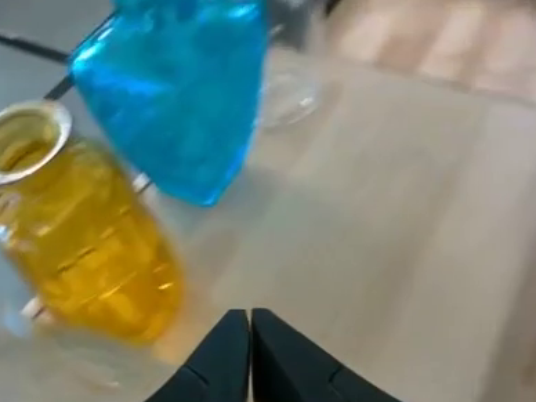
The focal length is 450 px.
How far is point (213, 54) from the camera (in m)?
0.18
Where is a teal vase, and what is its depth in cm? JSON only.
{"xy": [167, 64], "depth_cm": 17.7}
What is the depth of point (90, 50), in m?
0.19
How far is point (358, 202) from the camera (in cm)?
24.1
